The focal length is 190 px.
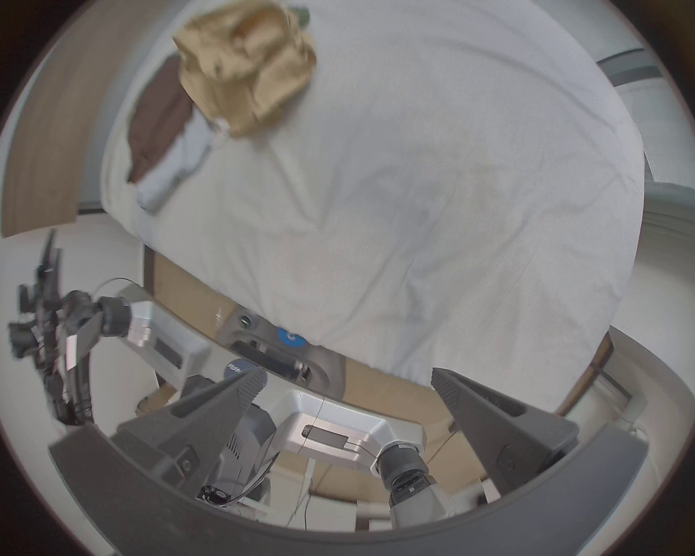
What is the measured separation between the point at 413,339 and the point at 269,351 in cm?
44.2

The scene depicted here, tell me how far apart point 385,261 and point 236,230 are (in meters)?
0.279

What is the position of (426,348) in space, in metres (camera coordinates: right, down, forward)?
(0.165, 0.143, 0.356)

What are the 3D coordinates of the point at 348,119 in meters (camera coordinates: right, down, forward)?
(0.003, -0.256, 0.245)

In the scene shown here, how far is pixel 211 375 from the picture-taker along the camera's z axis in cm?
26.5

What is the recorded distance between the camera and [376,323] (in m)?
0.348

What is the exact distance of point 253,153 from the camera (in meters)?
0.273

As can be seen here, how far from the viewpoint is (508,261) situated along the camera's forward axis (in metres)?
0.285

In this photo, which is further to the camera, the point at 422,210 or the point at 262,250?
the point at 262,250

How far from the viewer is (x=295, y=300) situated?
0.349 meters

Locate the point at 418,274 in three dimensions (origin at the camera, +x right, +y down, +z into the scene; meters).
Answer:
(0.124, -0.007, 0.313)

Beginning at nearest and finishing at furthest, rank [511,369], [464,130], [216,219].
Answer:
[464,130]
[216,219]
[511,369]

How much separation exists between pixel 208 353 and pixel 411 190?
18.17 inches

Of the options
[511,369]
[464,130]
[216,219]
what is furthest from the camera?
[511,369]

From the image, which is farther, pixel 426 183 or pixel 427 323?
pixel 427 323

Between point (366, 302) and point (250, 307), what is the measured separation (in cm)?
24.2

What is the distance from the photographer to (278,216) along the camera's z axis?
1.000 feet

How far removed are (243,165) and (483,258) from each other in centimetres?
46.4

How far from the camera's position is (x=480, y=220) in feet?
0.894

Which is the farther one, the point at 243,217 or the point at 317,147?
the point at 243,217

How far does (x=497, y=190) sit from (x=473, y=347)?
1.035ft

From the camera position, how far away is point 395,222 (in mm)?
293

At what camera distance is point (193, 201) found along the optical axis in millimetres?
305
